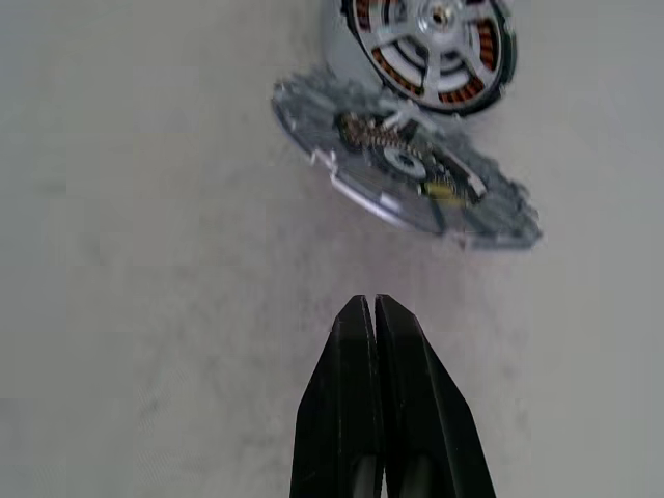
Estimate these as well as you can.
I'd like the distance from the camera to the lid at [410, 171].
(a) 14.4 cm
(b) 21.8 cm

(a)

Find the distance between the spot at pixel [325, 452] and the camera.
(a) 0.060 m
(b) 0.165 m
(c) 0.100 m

(a)

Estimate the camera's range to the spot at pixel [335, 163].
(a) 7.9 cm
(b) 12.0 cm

(b)

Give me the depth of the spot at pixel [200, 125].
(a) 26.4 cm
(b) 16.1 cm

(b)

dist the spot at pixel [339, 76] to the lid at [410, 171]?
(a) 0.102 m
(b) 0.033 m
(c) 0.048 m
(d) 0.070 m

(d)

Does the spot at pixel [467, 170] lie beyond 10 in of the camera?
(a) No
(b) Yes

(a)

